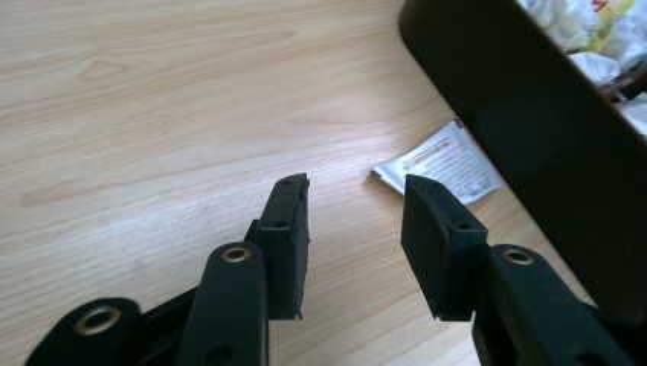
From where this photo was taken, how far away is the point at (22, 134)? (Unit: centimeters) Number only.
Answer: 14.1
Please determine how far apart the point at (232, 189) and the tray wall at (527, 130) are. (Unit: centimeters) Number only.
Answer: 14.1
